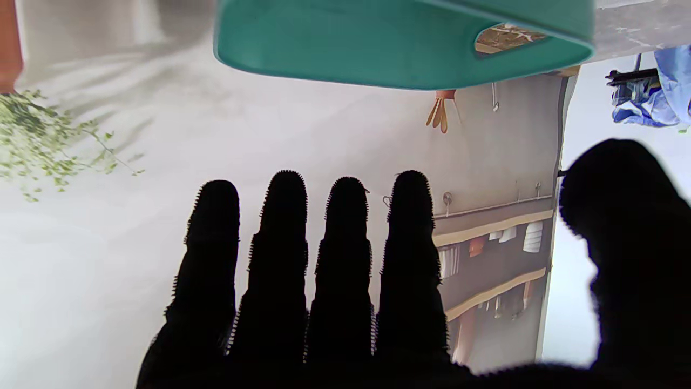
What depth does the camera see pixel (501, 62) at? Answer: Its depth is about 25.6 centimeters.
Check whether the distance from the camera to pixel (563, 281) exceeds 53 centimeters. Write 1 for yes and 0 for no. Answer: 1
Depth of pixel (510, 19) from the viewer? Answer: Approximately 14.7 centimeters.
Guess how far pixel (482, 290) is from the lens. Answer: Around 82.8 centimeters.
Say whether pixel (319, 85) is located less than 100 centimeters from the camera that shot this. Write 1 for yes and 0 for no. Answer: 1
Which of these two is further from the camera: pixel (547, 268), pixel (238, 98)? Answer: The more distant is pixel (547, 268).
